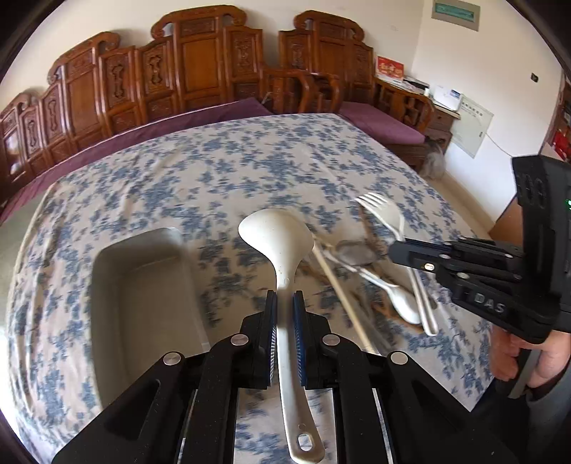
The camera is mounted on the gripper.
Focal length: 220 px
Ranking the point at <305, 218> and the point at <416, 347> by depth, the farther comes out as the point at <305, 218>.
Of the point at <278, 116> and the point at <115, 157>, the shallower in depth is the point at <115, 157>.
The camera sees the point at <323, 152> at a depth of 17.9 inches.
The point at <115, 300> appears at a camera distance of 8.1 inches.
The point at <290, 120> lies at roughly 22.5 inches from the camera.
